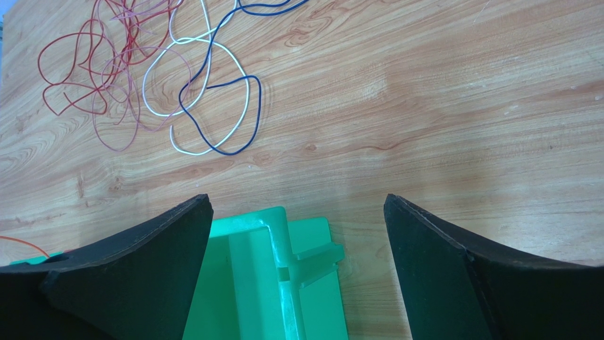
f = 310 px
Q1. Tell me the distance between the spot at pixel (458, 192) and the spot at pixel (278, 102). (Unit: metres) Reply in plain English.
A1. In the real scene, the spot at pixel (458, 192) and the spot at pixel (278, 102) are separated by 0.159 metres, point to point.

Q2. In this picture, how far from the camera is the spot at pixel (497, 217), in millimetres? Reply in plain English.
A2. The range from the camera to the spot at pixel (497, 217) is 180 millimetres.

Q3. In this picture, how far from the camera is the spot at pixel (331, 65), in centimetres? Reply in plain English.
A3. From where the picture was taken, the spot at pixel (331, 65) is about 24.4 centimetres away.

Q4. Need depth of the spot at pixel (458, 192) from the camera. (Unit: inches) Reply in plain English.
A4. From where the picture was taken, the spot at pixel (458, 192) is about 7.5 inches away.

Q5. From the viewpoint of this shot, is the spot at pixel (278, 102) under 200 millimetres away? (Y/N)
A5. N

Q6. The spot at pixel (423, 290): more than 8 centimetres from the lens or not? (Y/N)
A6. Y

